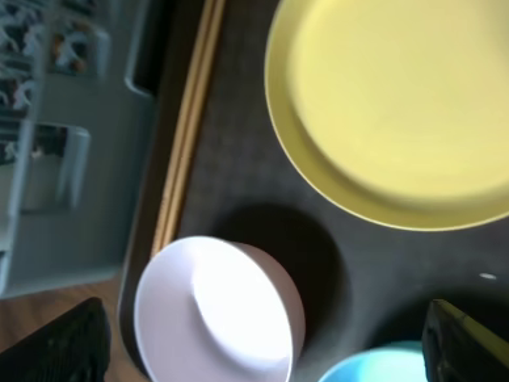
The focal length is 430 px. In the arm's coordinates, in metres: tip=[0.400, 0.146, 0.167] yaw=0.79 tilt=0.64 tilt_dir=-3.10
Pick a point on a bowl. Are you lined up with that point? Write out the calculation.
Bowl: pixel (219, 319)
Where the gripper would land if lowered vertically: (406, 240)
Gap right in the image ≈ -0.130 m
Gap up in the image ≈ -0.067 m
Image right, in the arm's axes = (cos(yaw), sin(yaw)) = (cos(0.79), sin(0.79)) = (0.704, 0.710)
Image up, in the arm's axes = (-sin(yaw), cos(yaw)) = (-0.710, 0.704)
Move = gap right * image right + gap up * image up = -0.130 * (0.704, 0.710) + (-0.067) * (-0.710, 0.704) = (-0.044, -0.139) m
Goal = tip + move = (0.400, 0.146) + (-0.044, -0.139) = (0.356, 0.007) m
Length of the move = sqrt((-0.044)^2 + (-0.139)^2) = 0.146 m
Lined up (within 0.02 m)? 0.146 >= 0.02, so no
